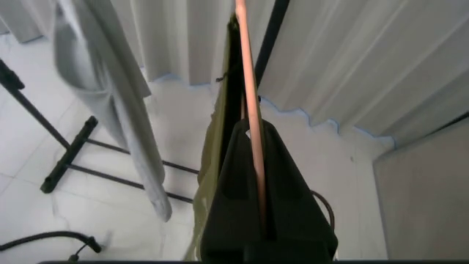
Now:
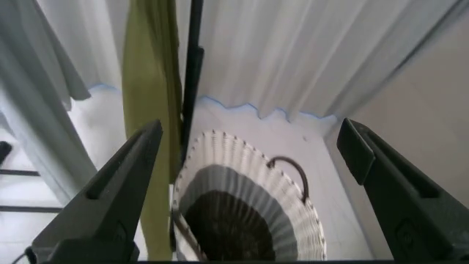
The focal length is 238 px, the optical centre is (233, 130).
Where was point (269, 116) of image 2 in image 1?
[320, 125]
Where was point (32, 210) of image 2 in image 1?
[107, 177]
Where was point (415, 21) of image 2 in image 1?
out of view
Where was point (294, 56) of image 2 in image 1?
[357, 76]
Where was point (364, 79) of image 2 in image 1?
[435, 108]
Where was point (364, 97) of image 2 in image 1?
[431, 125]
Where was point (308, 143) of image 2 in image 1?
[355, 161]
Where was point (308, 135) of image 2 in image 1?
[357, 152]
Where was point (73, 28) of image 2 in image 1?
[155, 27]
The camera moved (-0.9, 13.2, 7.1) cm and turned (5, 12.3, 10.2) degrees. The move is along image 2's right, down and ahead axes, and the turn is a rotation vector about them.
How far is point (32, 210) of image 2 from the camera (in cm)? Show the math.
Match in image 1: (107, 177)
Lens distortion: too large to triangulate
Depth by eye ≈ 86.8 cm
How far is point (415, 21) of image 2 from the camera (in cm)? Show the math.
Match in image 1: out of view, so can't triangulate
Depth by eye ≈ 106.7 cm
